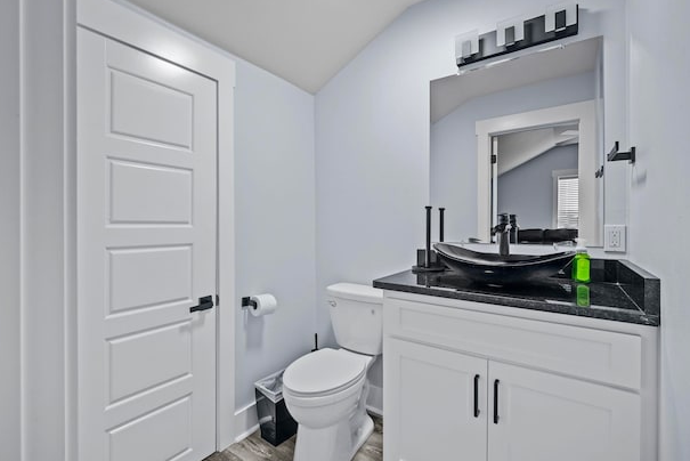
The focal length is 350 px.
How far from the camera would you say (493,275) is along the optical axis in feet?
4.34

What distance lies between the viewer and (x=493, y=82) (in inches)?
70.7

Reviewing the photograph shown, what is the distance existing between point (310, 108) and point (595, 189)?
1.72 meters

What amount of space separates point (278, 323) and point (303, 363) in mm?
440

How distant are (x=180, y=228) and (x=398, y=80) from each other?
4.82ft

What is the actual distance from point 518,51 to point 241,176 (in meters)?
1.55

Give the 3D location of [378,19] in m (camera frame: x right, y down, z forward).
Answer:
(0.19, -1.24, 2.04)

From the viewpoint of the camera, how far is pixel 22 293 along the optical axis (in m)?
0.45

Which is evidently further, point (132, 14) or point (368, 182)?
point (368, 182)

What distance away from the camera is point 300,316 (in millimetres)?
2320

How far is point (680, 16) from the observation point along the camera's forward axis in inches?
29.0

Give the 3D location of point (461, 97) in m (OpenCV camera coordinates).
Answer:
(0.63, -0.72, 1.89)

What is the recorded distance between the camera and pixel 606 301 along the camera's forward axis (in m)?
1.15

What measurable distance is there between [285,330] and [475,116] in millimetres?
1685

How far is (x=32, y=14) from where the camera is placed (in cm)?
45

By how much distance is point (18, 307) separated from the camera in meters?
0.44

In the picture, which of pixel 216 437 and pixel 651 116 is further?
pixel 216 437

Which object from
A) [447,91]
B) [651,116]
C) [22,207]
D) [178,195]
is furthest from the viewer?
[447,91]

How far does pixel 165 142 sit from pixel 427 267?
1.42 meters

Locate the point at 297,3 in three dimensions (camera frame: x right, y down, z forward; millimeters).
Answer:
(-247, -1163, 1774)

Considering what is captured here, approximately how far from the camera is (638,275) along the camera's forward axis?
111 cm

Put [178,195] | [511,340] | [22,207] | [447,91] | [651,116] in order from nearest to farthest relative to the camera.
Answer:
[22,207], [651,116], [511,340], [178,195], [447,91]

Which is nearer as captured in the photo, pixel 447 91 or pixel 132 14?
pixel 132 14
